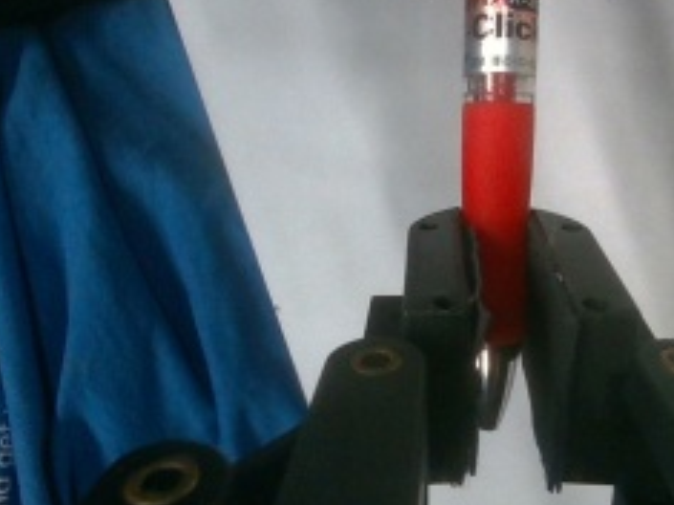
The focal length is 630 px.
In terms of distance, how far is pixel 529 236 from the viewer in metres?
0.092

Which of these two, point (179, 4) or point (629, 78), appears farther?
point (179, 4)

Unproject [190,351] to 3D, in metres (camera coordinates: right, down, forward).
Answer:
(-0.053, 0.037, 0.245)

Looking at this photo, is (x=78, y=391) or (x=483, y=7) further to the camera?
(x=78, y=391)

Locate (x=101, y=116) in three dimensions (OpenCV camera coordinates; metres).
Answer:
(-0.095, -0.057, 0.272)

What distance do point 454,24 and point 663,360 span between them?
0.479 feet

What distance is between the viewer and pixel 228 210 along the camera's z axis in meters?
0.253

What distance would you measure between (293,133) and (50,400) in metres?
0.124

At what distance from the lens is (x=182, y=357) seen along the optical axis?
0.242 m

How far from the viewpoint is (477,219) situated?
0.292 feet

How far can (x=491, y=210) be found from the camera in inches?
3.40

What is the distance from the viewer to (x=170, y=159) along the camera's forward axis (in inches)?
10.35

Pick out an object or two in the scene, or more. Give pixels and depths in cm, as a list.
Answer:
- pen [500, 176]: 8.4 cm

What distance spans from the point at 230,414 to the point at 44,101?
0.145 m

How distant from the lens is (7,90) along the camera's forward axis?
27.2 centimetres

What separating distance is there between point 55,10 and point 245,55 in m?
0.120

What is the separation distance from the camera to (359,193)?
20.7 centimetres

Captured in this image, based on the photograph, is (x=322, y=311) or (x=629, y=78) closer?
(x=629, y=78)
